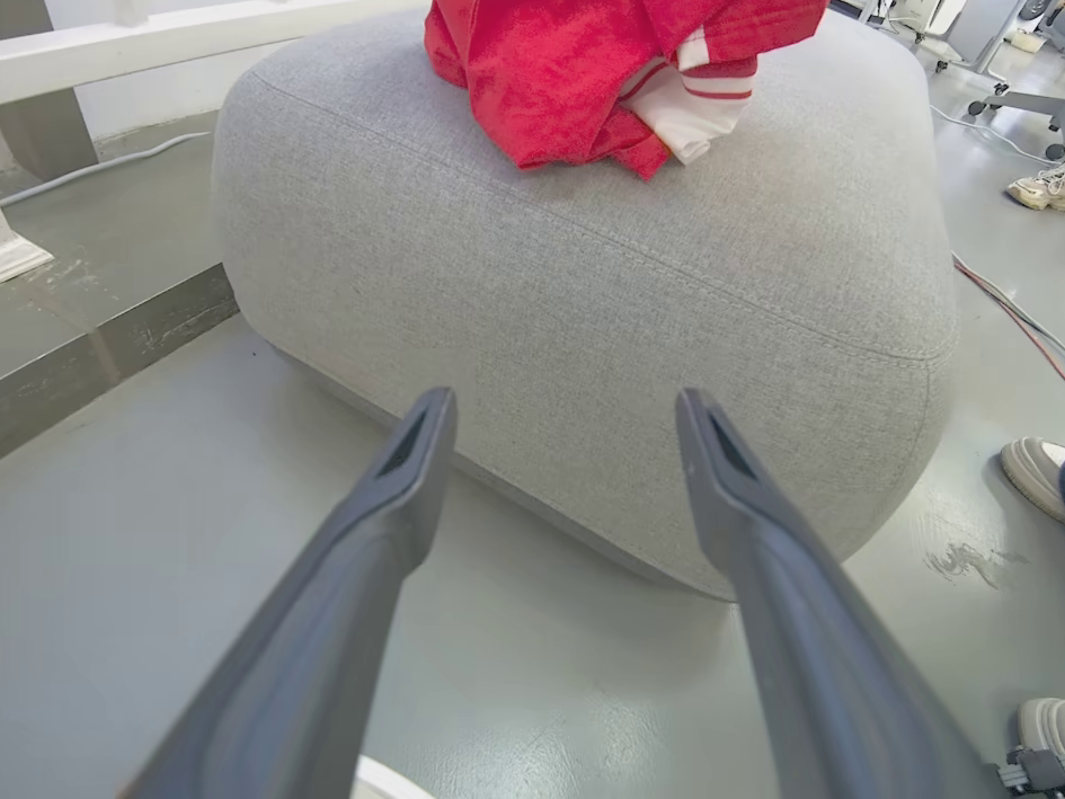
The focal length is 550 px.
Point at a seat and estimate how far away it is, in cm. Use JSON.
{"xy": [558, 281], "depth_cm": 32.6}
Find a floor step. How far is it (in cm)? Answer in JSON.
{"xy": [28, 383], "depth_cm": 46.3}
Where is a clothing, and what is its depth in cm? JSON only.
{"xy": [569, 65], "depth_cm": 29.4}
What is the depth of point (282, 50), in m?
0.401
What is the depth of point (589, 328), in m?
0.326
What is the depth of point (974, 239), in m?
1.284
